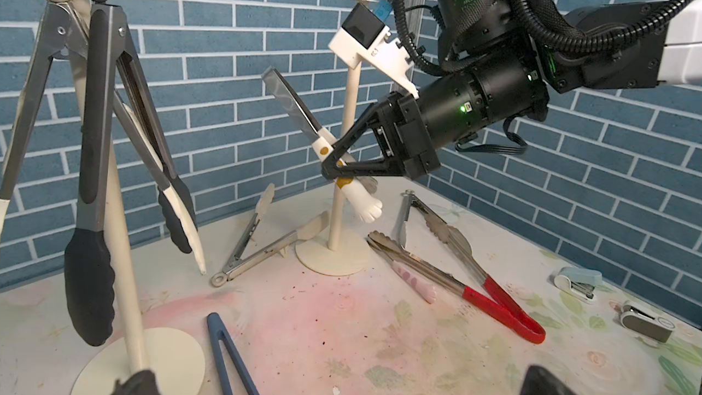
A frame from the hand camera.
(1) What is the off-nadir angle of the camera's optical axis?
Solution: 60 degrees
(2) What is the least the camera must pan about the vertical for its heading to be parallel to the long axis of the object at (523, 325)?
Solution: 56 degrees
